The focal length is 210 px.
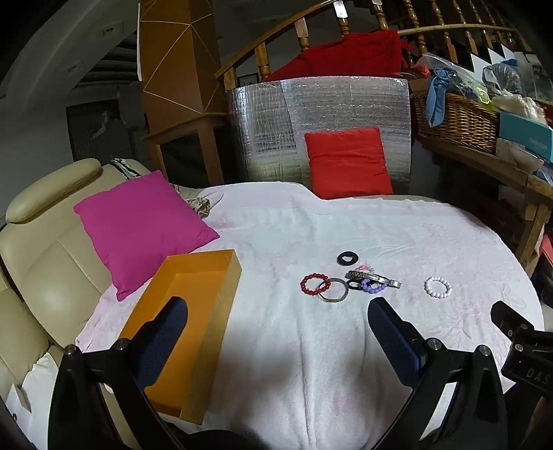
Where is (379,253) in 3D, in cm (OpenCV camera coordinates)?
(25.1, 3.9, 47.4)

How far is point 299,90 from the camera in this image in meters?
0.92

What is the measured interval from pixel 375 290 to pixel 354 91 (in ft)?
3.36

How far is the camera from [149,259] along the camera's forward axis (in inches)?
20.93

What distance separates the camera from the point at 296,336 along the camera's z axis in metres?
0.33

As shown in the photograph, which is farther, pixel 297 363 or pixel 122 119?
pixel 122 119

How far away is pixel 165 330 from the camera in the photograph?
82 millimetres

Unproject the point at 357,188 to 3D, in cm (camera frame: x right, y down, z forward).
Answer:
(37.8, -22.8, 91.8)

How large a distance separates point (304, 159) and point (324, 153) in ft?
0.56

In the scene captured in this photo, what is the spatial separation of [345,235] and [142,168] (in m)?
1.08

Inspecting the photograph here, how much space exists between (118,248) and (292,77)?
1115 millimetres

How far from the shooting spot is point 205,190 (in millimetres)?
930

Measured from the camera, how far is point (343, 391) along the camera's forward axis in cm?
23.6

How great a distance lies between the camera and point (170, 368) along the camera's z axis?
29.7 centimetres

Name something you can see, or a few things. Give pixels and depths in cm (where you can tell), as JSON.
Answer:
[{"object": "metal bangle", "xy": [334, 290]}, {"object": "pink cushion", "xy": [138, 228], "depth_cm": 54.2}, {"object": "orange box", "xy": [194, 312], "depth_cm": 40.8}]

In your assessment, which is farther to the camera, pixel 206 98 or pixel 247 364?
pixel 206 98

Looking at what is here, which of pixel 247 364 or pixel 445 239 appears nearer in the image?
pixel 247 364

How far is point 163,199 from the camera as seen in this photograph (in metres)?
0.64
